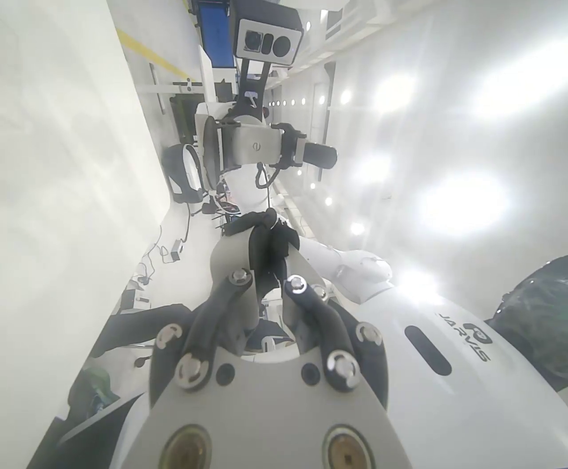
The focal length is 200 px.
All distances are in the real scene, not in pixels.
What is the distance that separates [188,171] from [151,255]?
1.034m

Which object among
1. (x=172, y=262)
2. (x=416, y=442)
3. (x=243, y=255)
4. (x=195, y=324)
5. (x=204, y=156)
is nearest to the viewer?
(x=195, y=324)

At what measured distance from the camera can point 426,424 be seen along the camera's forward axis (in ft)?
0.774

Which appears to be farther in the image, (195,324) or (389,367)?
(389,367)

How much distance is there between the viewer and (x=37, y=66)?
0.249 metres

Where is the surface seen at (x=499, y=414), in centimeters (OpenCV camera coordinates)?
(25.8, 20.6, 22.5)

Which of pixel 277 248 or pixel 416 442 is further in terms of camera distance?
pixel 416 442

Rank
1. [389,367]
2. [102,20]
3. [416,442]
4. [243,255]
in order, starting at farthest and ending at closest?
[102,20] → [389,367] → [416,442] → [243,255]

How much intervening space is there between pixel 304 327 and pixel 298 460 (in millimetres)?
41

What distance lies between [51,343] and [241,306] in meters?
0.296

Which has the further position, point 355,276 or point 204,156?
point 355,276

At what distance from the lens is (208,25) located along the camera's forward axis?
4.355m

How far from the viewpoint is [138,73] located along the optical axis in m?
1.863

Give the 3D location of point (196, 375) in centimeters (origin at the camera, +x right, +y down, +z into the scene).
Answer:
(-2.1, 3.9, 5.5)

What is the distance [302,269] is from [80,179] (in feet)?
1.220

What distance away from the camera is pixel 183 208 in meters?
2.619

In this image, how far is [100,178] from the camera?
0.337 m

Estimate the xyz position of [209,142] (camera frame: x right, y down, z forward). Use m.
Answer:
(-0.059, -0.084, 0.185)

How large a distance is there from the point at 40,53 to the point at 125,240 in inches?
10.96

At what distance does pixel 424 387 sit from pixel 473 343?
94mm

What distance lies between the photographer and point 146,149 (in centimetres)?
50.9

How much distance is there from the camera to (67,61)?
11.59 inches

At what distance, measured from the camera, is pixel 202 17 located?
4286 mm
